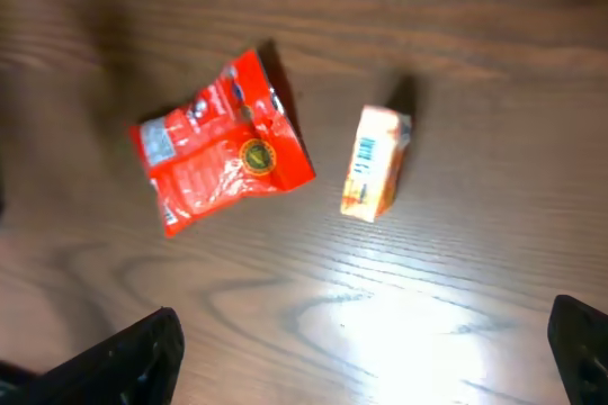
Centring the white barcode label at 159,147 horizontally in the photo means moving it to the right.
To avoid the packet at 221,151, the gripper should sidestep right.
